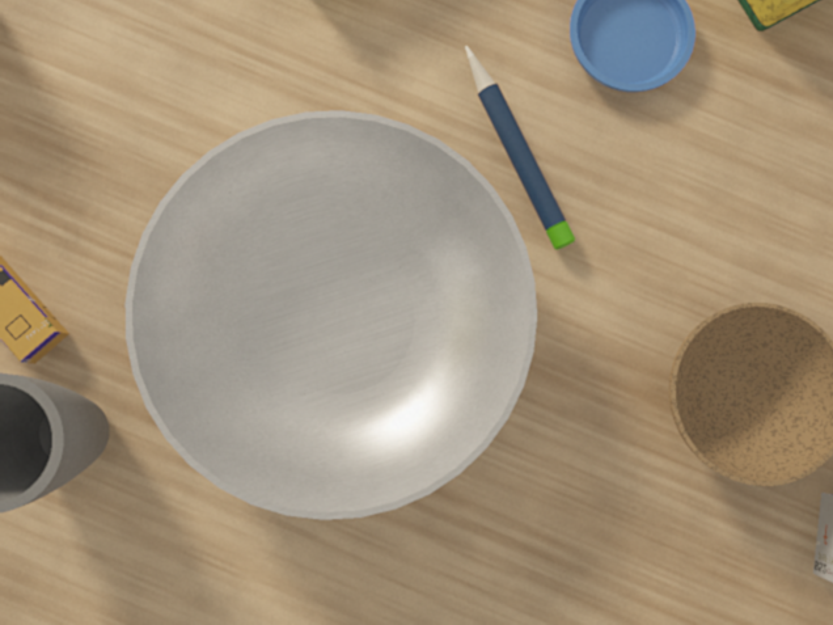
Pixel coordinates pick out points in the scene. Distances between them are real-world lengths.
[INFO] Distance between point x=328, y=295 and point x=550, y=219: 11.8 cm
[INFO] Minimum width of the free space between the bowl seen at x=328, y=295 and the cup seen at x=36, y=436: 2.6 cm
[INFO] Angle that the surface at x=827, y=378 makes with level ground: 65 degrees
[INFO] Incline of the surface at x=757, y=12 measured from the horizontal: 88 degrees
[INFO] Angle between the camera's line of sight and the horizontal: 84 degrees
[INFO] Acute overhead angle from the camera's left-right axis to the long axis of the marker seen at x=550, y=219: 65 degrees
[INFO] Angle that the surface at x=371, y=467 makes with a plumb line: 42 degrees
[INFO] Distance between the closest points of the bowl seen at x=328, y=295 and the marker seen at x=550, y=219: 3.8 cm
